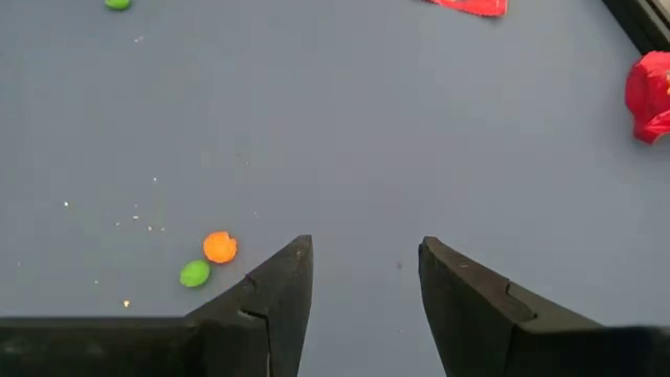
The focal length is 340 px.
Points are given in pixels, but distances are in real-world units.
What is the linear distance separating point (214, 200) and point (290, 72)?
0.319 feet

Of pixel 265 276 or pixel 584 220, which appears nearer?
pixel 265 276

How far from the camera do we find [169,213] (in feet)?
0.592

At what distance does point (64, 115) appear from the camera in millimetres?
193

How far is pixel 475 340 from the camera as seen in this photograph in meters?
0.072

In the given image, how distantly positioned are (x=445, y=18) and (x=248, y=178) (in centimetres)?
19.2

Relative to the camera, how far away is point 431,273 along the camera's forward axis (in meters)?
0.094

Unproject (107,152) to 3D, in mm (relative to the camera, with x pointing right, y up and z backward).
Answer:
(-129, 21, -188)

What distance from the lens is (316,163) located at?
0.201 metres

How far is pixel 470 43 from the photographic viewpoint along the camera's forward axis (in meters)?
0.250

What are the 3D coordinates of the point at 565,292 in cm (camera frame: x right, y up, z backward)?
(13.0, -5.8, -19.0)

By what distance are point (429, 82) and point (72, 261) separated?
0.766 ft

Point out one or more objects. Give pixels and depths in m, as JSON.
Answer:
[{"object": "blue counter", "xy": [418, 126], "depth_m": 0.219}]

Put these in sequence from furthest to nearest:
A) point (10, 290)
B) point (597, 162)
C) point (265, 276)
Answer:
point (597, 162) → point (10, 290) → point (265, 276)

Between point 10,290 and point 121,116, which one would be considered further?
point 121,116

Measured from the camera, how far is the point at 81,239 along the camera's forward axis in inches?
6.72

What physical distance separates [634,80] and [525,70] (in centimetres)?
8.2

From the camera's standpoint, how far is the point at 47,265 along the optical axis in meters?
0.165
